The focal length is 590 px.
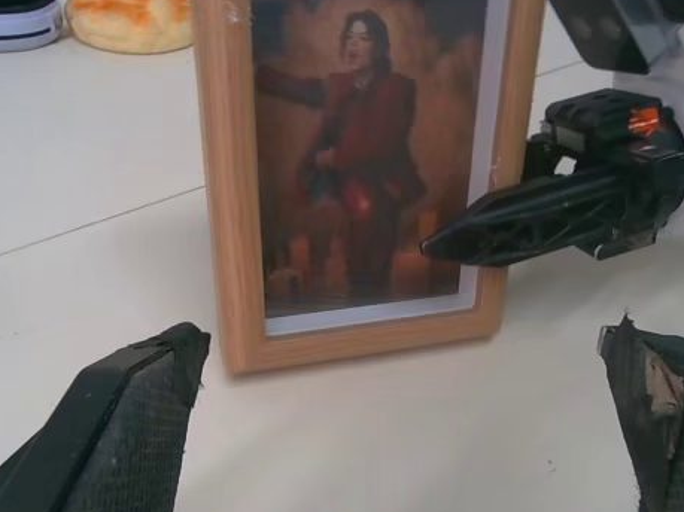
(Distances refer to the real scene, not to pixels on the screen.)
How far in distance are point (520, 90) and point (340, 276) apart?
92 mm

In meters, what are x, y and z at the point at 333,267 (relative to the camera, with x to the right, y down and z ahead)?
(-0.003, 0.004, 0.218)

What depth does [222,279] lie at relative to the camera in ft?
0.669

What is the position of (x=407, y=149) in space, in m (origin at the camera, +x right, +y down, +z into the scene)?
(0.023, -0.037, 0.209)

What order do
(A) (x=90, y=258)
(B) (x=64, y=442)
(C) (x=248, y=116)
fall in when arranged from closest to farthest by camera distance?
(B) (x=64, y=442) < (C) (x=248, y=116) < (A) (x=90, y=258)

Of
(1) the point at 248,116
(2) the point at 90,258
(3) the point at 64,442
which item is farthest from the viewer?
(2) the point at 90,258

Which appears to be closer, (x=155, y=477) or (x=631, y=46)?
(x=155, y=477)

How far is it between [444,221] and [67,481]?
0.179 meters

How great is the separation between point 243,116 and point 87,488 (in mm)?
141

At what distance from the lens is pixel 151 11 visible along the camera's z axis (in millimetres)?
469

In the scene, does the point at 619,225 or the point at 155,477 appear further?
the point at 619,225

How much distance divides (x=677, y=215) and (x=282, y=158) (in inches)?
5.83

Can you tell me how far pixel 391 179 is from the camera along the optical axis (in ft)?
0.692

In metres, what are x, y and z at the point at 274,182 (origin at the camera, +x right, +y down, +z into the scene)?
(-0.022, -0.024, 0.199)

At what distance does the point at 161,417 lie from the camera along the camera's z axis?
0.271 feet

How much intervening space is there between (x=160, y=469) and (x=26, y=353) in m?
0.159

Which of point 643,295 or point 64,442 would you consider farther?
point 643,295

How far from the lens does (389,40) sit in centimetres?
19.4

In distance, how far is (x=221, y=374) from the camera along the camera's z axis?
218 mm

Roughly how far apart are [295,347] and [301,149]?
7.3cm

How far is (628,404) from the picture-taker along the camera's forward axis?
8.9 cm

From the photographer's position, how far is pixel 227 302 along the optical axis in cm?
20.7

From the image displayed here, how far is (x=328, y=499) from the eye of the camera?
0.183 m
